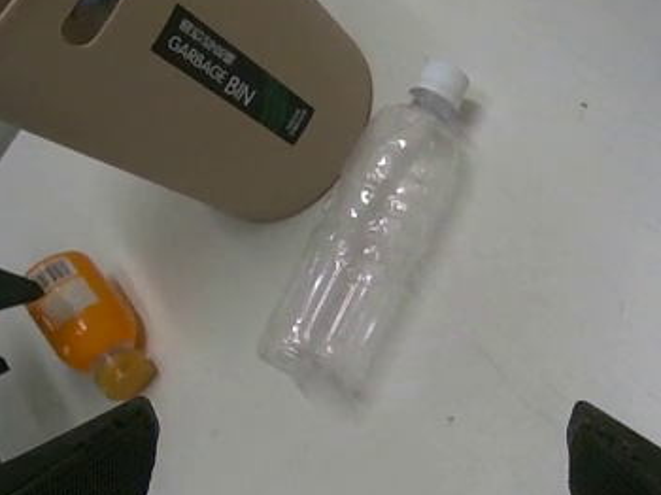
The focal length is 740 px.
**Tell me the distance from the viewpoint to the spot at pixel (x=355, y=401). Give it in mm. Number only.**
469

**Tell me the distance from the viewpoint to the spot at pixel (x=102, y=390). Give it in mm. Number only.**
565

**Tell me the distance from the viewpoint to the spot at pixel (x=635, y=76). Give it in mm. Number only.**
426

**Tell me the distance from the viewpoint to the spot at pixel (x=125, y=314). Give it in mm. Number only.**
594

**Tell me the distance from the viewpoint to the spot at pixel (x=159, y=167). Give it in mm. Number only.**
465

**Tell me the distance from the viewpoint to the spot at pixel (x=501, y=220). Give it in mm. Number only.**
448

